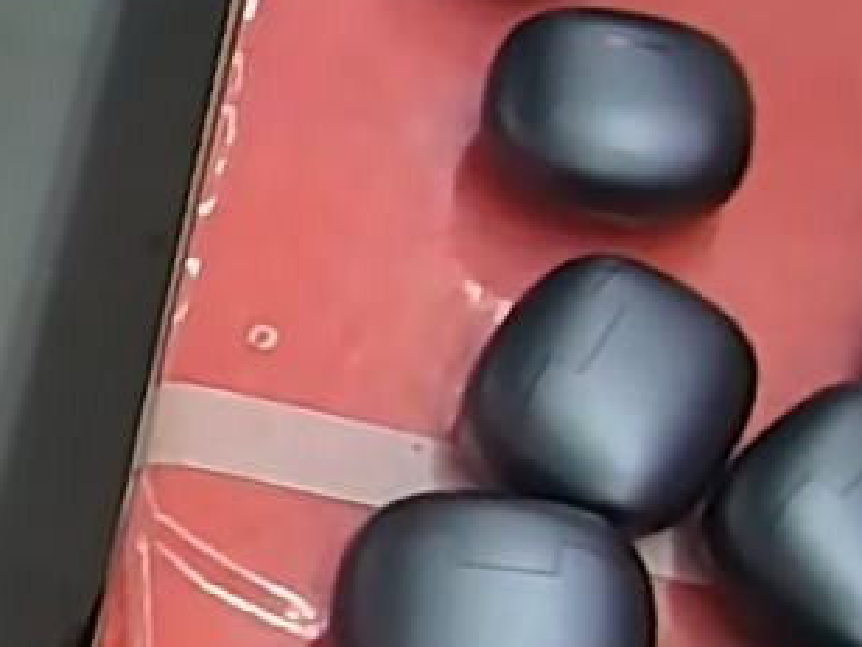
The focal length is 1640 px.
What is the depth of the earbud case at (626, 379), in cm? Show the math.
Opposite edges: (490, 336), (731, 456)
True size ≈ 5.3 cm
Size in the image = sqrt((731 - 490)^2 + (456 - 336)^2) = 269 px
Depth = focal length * true size / size in the image = 1640 * 5.3 / 269 = 32.3 cm
